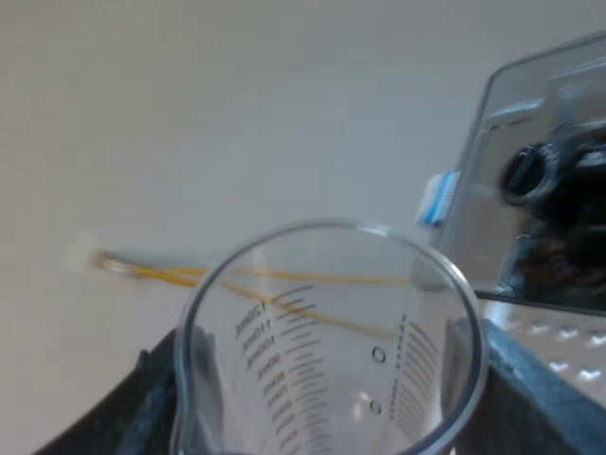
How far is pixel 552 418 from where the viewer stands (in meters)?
0.078

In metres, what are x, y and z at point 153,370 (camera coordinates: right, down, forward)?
(-0.026, 0.021, 0.095)

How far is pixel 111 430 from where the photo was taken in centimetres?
7.8

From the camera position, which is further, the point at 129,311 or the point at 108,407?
the point at 129,311

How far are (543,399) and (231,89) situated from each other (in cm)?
83.2

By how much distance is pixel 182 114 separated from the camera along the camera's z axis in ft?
2.901

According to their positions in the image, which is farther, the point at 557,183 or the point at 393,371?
the point at 557,183

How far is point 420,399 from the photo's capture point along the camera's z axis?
0.441ft

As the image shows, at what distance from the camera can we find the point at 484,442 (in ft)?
0.317

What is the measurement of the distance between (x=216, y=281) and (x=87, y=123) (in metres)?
0.852

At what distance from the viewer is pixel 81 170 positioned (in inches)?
34.89

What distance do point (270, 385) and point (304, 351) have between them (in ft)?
0.038

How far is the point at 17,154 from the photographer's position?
2.794 feet

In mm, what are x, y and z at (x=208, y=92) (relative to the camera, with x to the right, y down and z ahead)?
(-154, -226, 870)

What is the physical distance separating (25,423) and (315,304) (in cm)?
85.3

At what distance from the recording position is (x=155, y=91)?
34.48 inches

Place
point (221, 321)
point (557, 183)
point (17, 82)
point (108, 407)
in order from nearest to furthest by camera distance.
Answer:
1. point (108, 407)
2. point (221, 321)
3. point (557, 183)
4. point (17, 82)

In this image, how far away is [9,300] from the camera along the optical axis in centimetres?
84.0

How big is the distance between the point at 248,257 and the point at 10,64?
0.872 m

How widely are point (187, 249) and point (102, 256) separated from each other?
0.419 feet

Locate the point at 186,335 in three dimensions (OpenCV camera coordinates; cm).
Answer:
(-2.3, 1.7, 10.5)

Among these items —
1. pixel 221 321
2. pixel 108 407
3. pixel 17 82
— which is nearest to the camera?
pixel 108 407
